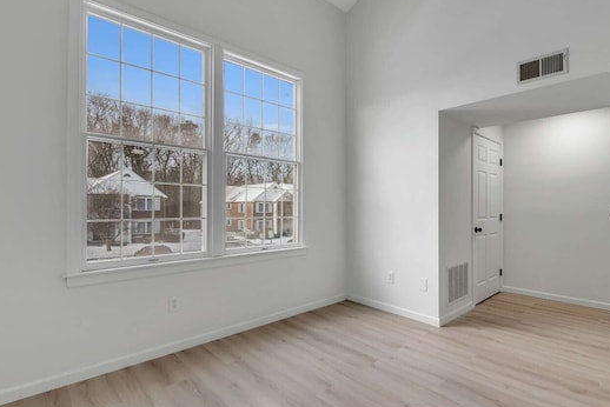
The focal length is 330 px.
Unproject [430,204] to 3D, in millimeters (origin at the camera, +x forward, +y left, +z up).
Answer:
(3460, -1345, -11)

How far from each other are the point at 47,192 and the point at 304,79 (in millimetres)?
2743

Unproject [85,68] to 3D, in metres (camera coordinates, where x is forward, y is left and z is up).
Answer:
(2.60, 1.61, 0.99)

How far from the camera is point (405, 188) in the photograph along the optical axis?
3.71 m

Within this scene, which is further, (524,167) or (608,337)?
(524,167)

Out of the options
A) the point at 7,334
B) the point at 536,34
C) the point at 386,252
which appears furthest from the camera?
the point at 386,252

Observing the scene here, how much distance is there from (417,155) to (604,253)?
2.62 metres

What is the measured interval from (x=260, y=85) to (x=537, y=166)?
3.75m

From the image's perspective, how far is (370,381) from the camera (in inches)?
91.2

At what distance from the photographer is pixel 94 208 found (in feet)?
8.59

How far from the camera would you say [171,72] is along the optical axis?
3.06m

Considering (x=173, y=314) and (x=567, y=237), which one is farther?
(x=567, y=237)

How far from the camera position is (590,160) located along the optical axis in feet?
12.7

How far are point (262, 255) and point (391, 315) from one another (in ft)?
5.41

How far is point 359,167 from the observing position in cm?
424

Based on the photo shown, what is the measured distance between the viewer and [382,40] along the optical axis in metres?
3.97

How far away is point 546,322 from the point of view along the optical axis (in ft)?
11.0

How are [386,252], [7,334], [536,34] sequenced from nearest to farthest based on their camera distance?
[7,334], [536,34], [386,252]

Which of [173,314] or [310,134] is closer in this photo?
[173,314]

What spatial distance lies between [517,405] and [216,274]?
8.43 ft

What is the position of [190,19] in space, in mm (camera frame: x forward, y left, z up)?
(3102, 1010, 1632)

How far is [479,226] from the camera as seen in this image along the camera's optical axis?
4.08 m

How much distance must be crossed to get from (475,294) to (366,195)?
182 cm
